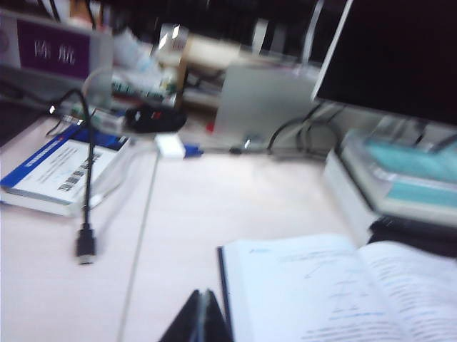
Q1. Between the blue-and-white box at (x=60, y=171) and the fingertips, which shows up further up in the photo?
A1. the blue-and-white box at (x=60, y=171)

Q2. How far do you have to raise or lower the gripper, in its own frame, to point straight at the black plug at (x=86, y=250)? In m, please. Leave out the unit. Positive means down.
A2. +0.170

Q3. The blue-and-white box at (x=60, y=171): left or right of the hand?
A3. left

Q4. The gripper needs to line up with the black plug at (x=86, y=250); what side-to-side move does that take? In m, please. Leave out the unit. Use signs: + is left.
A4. +0.156

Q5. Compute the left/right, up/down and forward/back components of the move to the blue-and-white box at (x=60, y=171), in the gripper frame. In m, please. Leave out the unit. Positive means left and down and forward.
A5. [+0.227, +0.132, +0.316]

